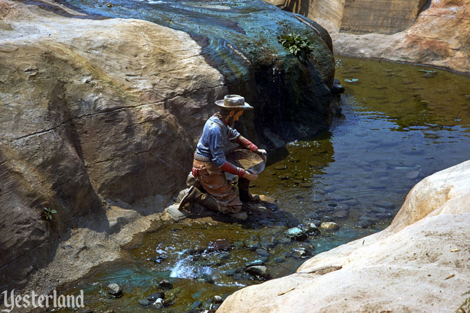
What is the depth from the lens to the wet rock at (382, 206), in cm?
732.0
